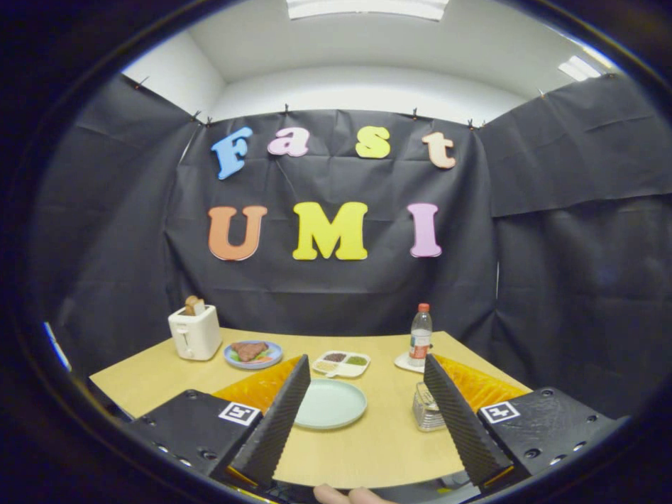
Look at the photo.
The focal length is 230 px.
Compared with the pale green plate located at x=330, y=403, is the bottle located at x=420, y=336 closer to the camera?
No
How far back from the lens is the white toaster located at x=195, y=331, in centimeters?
56.5 cm
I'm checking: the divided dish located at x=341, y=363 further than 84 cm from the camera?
No
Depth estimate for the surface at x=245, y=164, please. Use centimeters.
109.4 cm
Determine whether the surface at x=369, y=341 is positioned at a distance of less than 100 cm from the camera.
Yes
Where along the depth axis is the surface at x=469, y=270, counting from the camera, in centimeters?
100.7 cm
